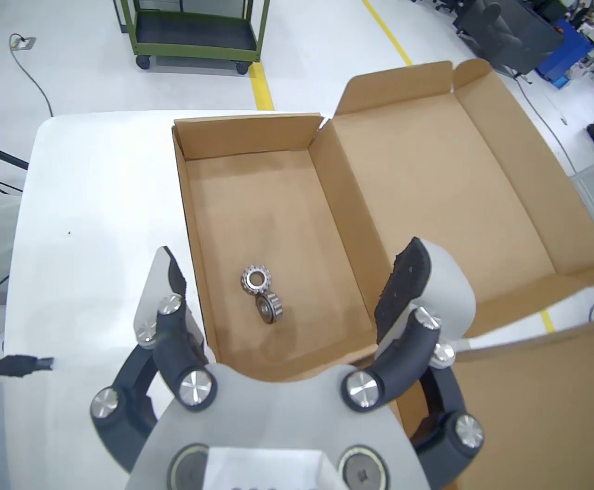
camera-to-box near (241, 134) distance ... 30.7 cm
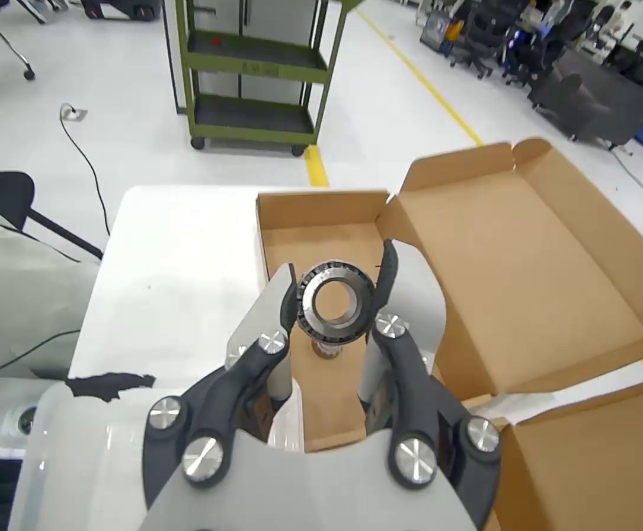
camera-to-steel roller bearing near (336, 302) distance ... 38.6 cm
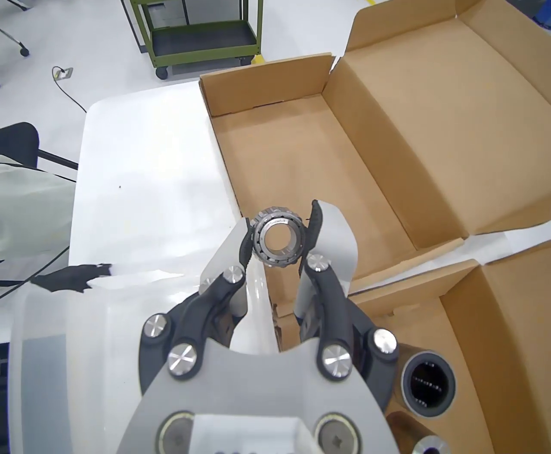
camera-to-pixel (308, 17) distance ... 155.1 cm
